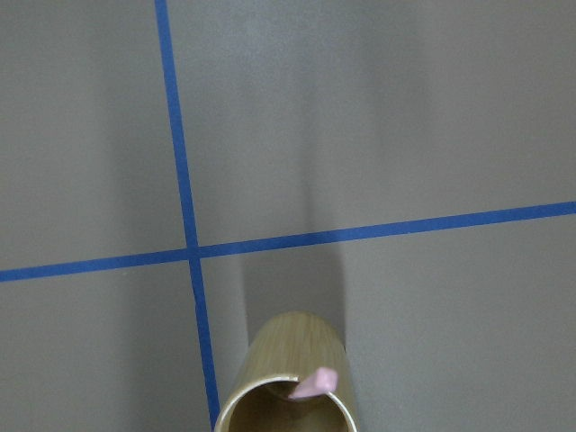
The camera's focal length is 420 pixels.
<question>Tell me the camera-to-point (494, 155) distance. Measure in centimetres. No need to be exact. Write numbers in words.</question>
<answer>thirty-four centimetres</answer>
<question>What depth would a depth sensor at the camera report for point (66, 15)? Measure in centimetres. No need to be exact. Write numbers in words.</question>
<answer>thirty-five centimetres</answer>
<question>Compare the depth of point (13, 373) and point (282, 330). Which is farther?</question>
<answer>point (13, 373)</answer>
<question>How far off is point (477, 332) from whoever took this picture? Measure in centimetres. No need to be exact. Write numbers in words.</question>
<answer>thirty-five centimetres</answer>
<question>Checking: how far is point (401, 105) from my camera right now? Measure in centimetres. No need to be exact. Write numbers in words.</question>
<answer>thirty-four centimetres</answer>
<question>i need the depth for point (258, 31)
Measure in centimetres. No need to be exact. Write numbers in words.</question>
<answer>thirty-four centimetres</answer>
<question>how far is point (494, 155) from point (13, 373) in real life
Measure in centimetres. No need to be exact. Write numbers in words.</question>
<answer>forty-six centimetres</answer>
